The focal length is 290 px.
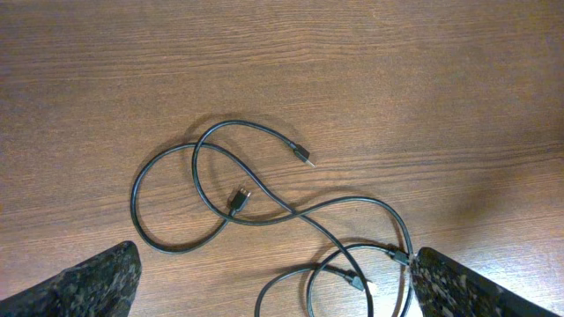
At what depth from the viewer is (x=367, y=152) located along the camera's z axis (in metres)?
0.362

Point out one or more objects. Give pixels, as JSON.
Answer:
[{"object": "cables", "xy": [265, 211]}]

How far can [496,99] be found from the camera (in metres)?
0.384

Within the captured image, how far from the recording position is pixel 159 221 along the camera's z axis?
333 millimetres

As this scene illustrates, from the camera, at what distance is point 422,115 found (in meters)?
0.373

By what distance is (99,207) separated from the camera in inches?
12.91

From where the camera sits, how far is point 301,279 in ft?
1.123

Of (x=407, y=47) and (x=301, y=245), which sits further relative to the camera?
(x=407, y=47)

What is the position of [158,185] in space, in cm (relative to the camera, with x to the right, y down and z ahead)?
(-14.7, 3.1, 33.6)

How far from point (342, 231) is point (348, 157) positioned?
0.092 m

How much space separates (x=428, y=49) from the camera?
38.2 cm

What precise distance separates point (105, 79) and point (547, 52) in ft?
1.935

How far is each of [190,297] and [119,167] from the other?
17.2cm

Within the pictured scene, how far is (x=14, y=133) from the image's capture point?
326mm

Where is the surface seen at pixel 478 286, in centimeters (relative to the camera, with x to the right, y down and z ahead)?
(4.7, 3.0, 6.8)

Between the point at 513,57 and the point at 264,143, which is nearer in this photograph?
the point at 264,143

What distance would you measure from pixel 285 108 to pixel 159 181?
174mm

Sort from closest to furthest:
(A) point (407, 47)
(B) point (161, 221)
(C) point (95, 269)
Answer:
1. (C) point (95, 269)
2. (B) point (161, 221)
3. (A) point (407, 47)
